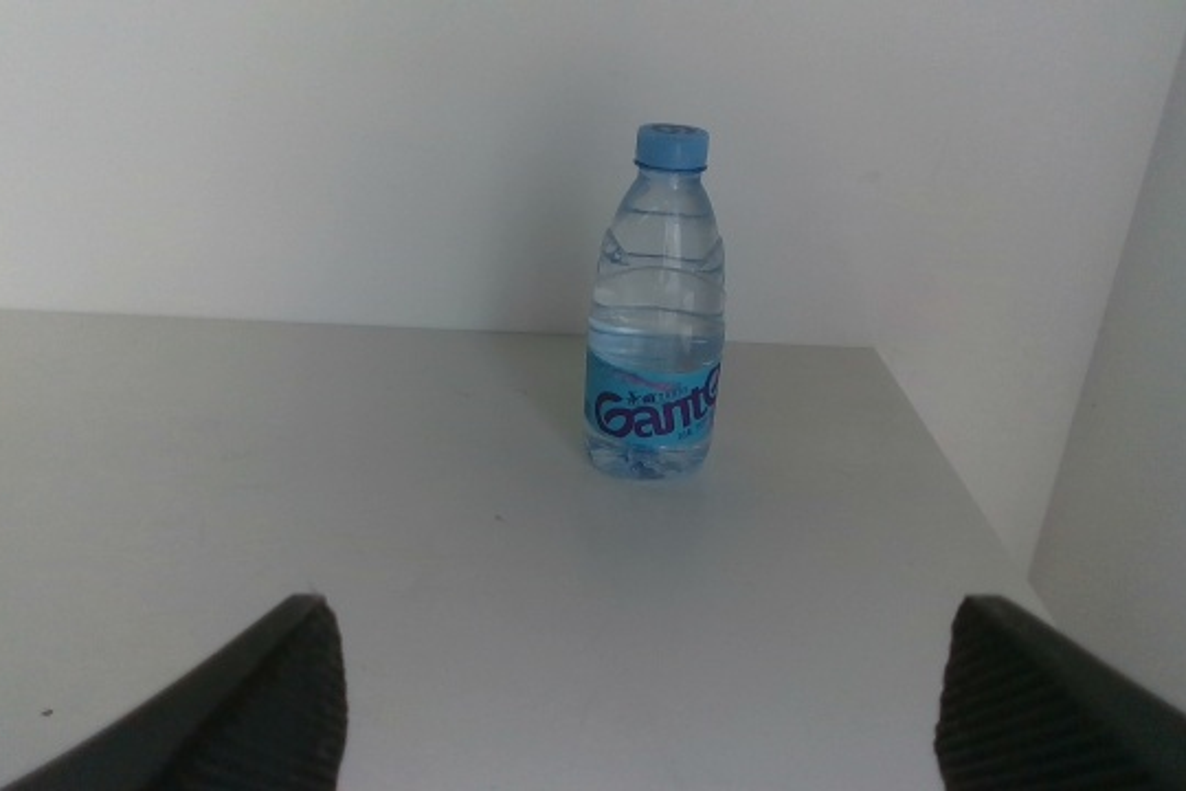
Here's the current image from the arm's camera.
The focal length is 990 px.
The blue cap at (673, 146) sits 0.458 m from the camera.
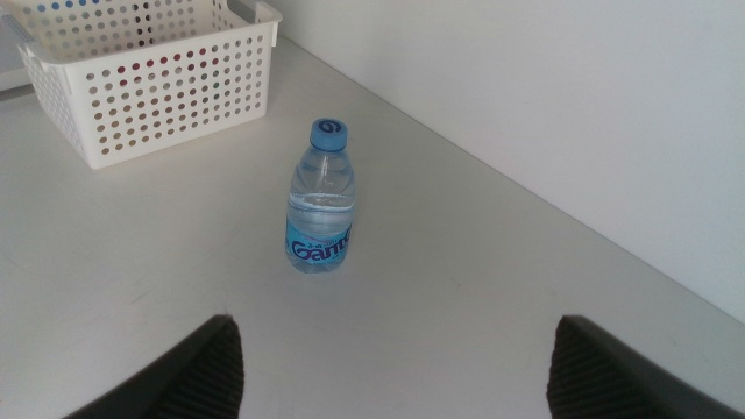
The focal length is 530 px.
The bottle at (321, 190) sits 0.461 m from the camera.
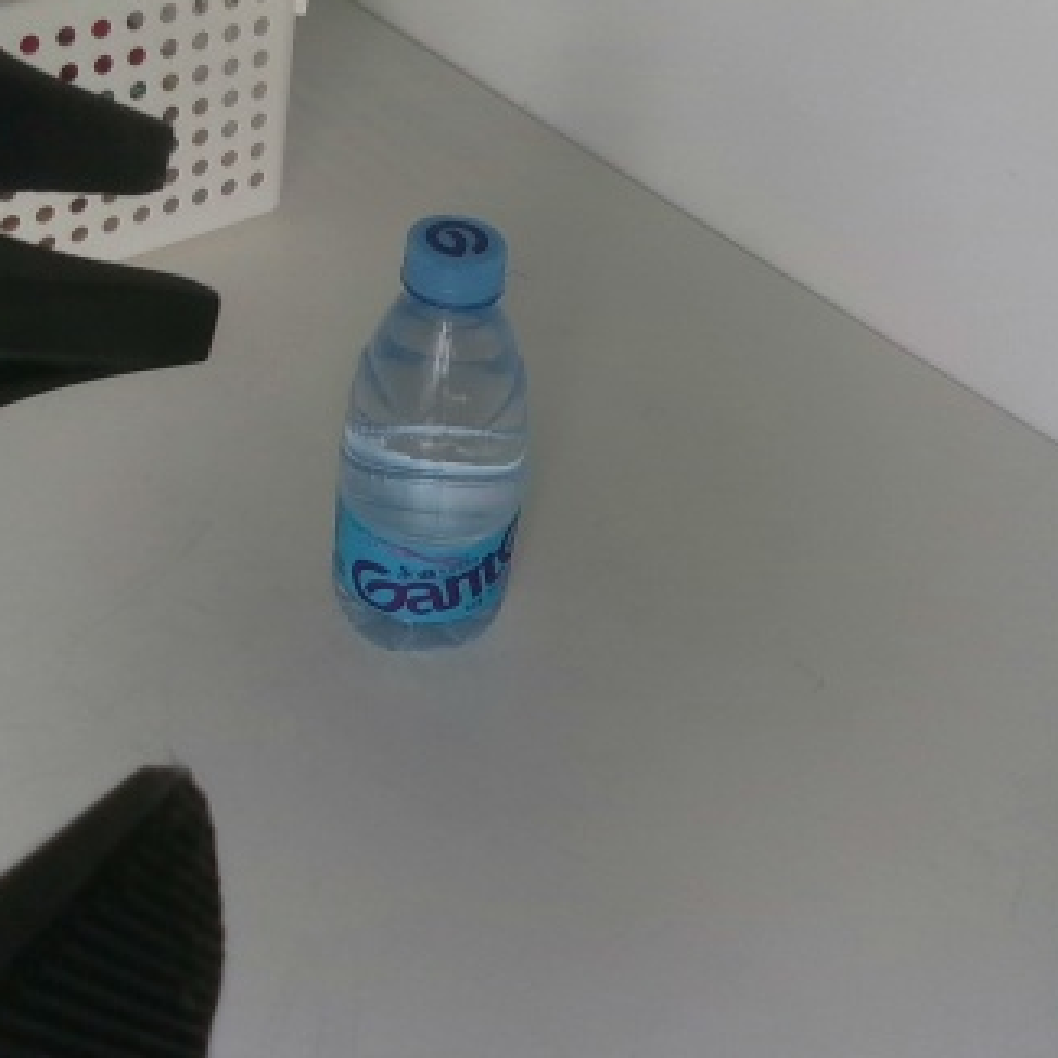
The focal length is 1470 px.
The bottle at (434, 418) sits 0.462 m from the camera.
